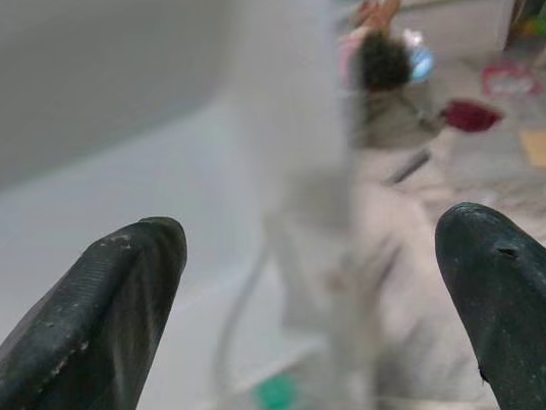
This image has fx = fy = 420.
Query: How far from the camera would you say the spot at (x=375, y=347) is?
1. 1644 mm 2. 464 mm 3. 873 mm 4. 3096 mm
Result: 3. 873 mm
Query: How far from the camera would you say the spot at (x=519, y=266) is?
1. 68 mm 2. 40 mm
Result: 1. 68 mm
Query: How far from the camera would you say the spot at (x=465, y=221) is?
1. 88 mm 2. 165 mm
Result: 1. 88 mm
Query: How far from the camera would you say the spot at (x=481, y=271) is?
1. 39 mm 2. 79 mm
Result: 2. 79 mm
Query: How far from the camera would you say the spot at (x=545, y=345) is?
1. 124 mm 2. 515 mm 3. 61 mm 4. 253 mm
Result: 3. 61 mm
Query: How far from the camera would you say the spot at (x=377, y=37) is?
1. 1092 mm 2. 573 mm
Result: 1. 1092 mm
